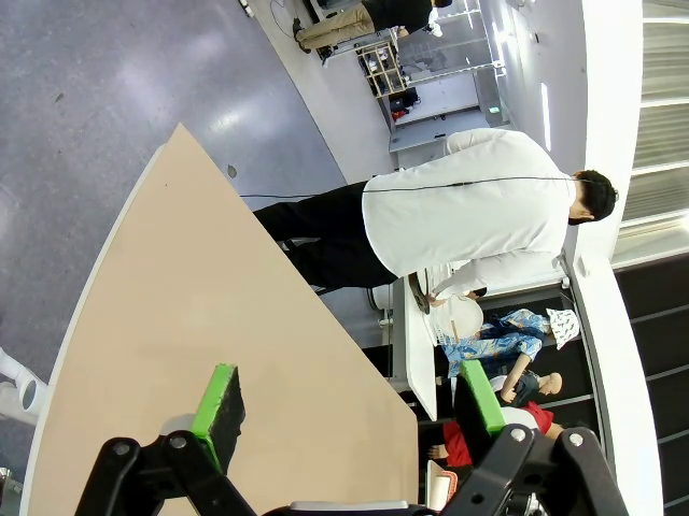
Question: checking depth order, point 466,88 or point 630,474 nearer the camera?
Answer: Of point 466,88 and point 630,474, the camera is closer to point 630,474.

Question: From this vantage point, how far off is point 251,434 (feet)?
Answer: Seen from the camera, point 251,434 lies at a depth of 1.3 feet.

Question: Distance of point 584,357 from camera < 20 feet?
Answer: Yes.

Question: What's the range from the camera to point 449,39 (feet)?
Answer: Judging by eye, point 449,39 is 16.5 feet from the camera.

Question: I need to know: is point 408,197 nearer the camera than point 300,355 is?
Answer: No.

Question: Checking: how far is point 630,474 from point 408,197 (feet)?
Answer: Taking depth into account, point 630,474 and point 408,197 are 15.0 feet apart.

